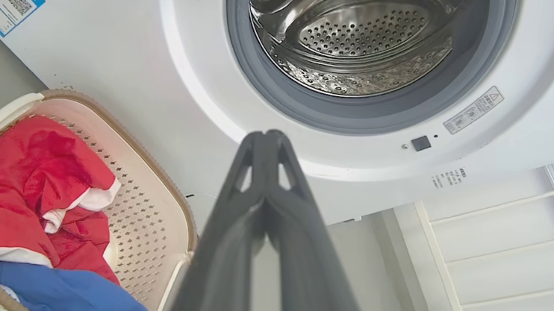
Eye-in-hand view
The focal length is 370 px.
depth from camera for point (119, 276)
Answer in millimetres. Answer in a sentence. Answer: Point (119, 276) appears at a camera distance of 568 mm.
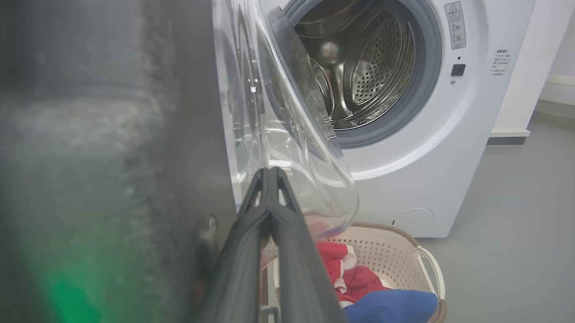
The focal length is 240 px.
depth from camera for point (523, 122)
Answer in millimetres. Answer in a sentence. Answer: Point (523, 122) appears at a camera distance of 1091 mm.
